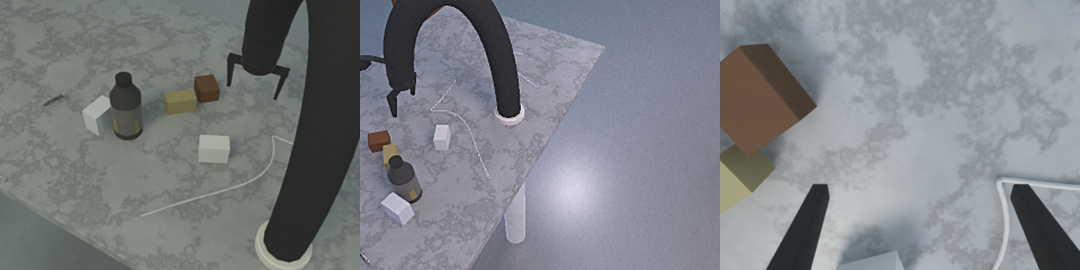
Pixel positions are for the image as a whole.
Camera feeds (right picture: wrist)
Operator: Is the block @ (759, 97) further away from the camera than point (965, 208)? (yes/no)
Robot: no
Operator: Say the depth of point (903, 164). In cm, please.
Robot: Its depth is about 21.4 centimeters.
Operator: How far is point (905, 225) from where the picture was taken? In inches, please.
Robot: Estimated at 9.1 inches.
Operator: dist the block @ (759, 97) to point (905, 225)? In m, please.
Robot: Looks like 0.146 meters.
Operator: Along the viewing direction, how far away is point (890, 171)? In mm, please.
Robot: About 216 millimeters from the camera.
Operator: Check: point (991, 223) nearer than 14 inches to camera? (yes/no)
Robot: yes
